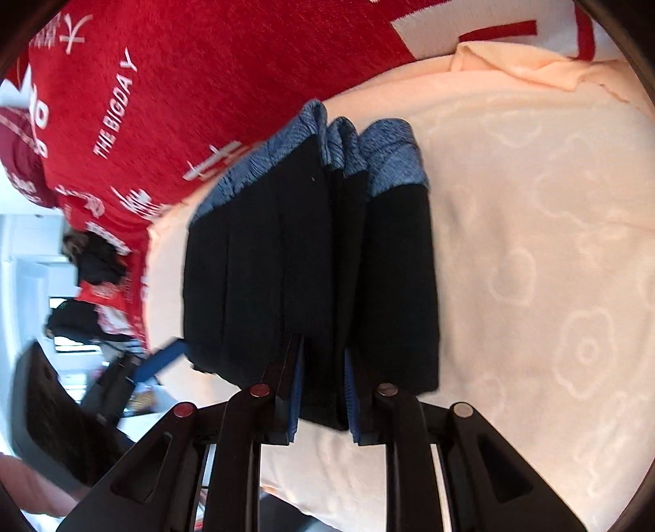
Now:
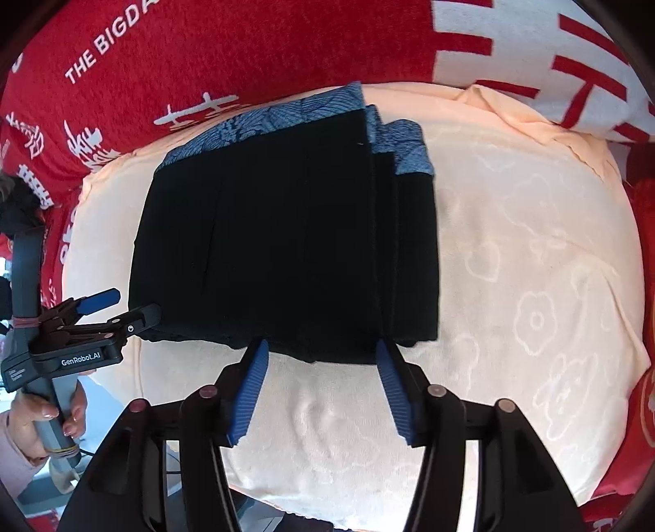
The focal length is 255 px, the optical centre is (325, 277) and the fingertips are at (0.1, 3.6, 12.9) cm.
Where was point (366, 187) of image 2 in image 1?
[326, 227]
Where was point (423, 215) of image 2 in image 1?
[415, 237]
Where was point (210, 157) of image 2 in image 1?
[218, 213]
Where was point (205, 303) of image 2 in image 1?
[226, 349]
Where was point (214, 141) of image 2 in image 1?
[220, 198]
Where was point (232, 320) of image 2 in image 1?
[243, 365]
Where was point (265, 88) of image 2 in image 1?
[257, 127]
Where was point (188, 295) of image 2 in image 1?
[216, 340]
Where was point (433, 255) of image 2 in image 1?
[430, 285]
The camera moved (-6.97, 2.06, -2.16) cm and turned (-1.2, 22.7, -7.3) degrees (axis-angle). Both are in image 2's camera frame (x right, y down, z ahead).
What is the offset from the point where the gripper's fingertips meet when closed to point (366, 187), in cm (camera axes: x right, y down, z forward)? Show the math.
Match in image 1: (326, 227)
Lens distortion: small
Without the rotation = (326, 227) rotated by (1.2, -22.7, 7.3) degrees = (227, 211)
Shift in x = 227 − 366 = -139 px
Pixels from centre = 227 − 325 = -98 px
Depth = (focal length × move right − pixels from centre × move ahead) / shift = (255 × (-6.97) − (-98) × (-2.16)) / (-139) = (-1777.35 − 211.68) / (-139) = -1989.03 / (-139) = 14.3 cm
Right of the camera ≈ 2.5 cm
Down from the camera ≈ -5.3 cm
From the fingertips = (right, down, depth) − fingertips = (2.5, -5.3, 14.3) − (0.1, 3.6, 12.9) = (2.4, -8.9, 1.4) cm
Between the fingers? no
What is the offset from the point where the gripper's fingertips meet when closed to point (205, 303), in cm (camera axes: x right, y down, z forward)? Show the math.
Match in image 1: (226, 349)
Lens distortion: small
Without the rotation = (226, 349) rotated by (1.2, -22.7, 7.3) degrees = (69, 339)
Shift in x = 69 − 205 = -136 px
Pixels from centre = 69 − 325 = -256 px
Depth = (focal length × move right − pixels from centre × move ahead) / shift = (255 × (-6.97) − (-256) × (-2.16)) / (-136) = (-1777.35 − 552.96) / (-136) = -2330.31 / (-136) = 17.1 cm
Right of the camera ≈ -8.8 cm
Down from the camera ≈ 1.9 cm
From the fingertips = (right, down, depth) − fingertips = (-8.8, 1.9, 17.1) − (0.1, 3.6, 12.9) = (-8.9, -1.7, 4.2) cm
Between the fingers? no
